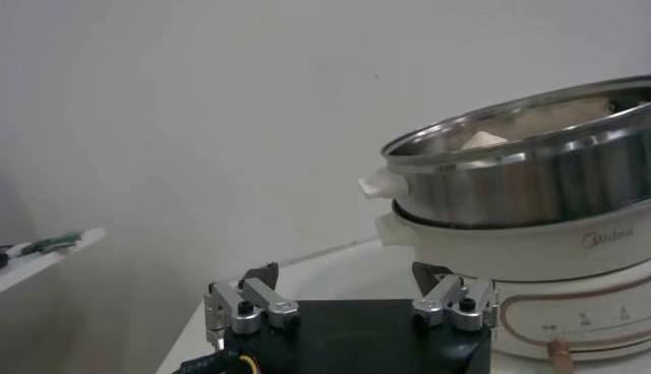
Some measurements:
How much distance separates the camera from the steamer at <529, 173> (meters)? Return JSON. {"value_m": 0.264}
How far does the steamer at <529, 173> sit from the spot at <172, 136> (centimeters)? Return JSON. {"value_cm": 63.5}
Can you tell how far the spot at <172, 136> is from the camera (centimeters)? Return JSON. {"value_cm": 67.3}
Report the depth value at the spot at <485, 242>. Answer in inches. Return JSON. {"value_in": 11.9}
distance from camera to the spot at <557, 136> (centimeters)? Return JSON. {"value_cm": 25.2}
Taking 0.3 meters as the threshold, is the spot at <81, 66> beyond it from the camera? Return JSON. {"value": true}
